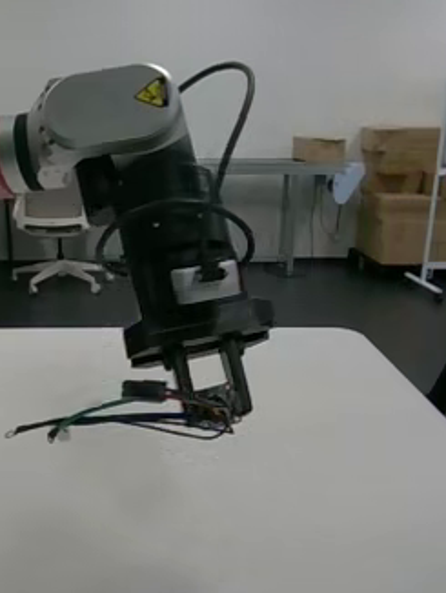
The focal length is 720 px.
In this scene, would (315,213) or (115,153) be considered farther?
(315,213)

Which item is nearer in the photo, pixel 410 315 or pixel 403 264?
pixel 410 315

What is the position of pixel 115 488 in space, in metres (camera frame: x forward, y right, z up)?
(0.715, -0.110, -0.198)

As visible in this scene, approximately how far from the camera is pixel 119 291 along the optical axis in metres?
4.804

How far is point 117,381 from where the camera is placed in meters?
1.037

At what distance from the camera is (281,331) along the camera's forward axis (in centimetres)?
133.0

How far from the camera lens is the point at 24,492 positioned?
0.697m

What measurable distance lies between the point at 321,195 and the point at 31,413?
499.4 centimetres

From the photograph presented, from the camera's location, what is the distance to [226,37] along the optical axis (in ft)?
17.554

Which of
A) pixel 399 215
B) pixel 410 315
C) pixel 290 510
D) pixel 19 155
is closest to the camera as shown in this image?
pixel 19 155

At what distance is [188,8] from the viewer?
528.9 centimetres

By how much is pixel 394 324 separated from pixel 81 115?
12.725 feet

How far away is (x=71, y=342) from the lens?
121.5 centimetres

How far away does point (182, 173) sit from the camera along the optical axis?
585 mm

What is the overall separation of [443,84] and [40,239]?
3.148 m

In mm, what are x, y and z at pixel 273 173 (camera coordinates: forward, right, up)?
(5490, 366, 880)

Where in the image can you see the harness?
(119, 419)

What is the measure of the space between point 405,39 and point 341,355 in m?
4.828
